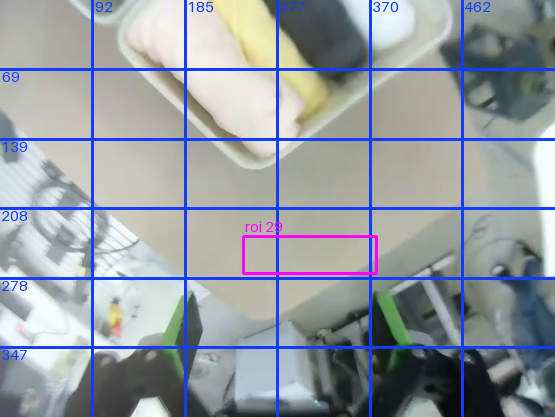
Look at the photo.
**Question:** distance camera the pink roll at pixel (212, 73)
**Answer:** 27.8 centimeters

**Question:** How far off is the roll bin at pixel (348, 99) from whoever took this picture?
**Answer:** 29.5 centimeters

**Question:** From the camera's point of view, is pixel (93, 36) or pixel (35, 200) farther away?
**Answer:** Pixel (35, 200)

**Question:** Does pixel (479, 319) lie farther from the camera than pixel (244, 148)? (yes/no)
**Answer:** Yes

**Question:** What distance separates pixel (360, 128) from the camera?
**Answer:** 45.4 centimeters

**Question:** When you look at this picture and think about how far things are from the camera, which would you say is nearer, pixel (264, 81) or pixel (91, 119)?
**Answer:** Pixel (264, 81)

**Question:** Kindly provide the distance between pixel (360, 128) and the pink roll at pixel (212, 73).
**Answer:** 25.7 centimeters

